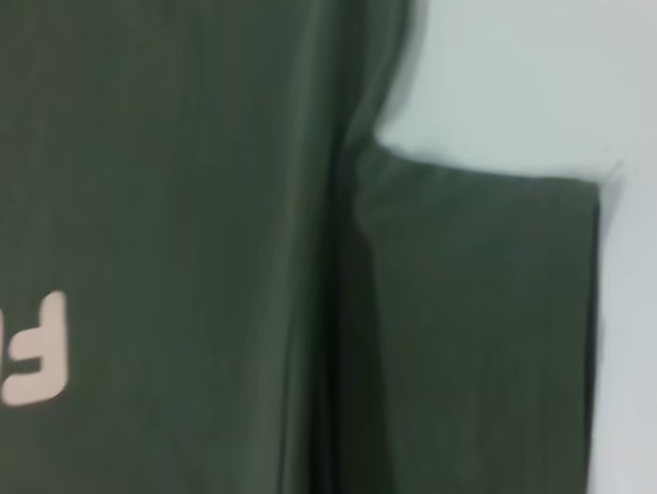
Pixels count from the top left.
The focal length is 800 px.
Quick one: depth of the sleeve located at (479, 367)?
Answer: about 28.2 centimeters
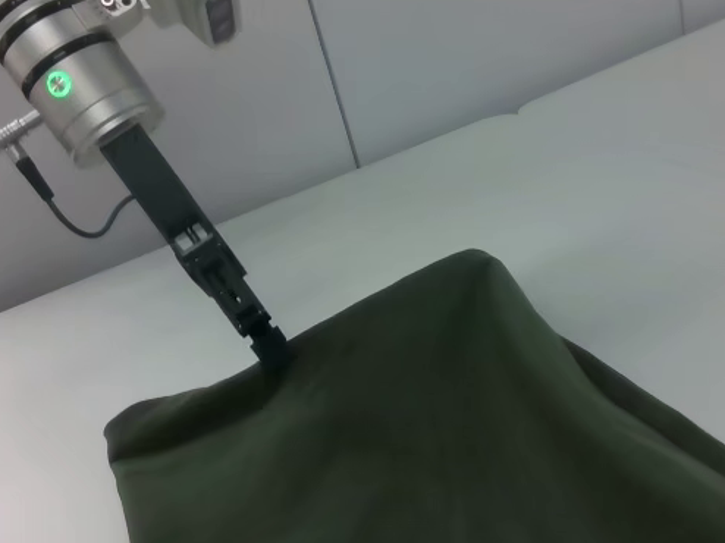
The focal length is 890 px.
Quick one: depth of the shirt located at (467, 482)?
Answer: about 40.5 centimeters
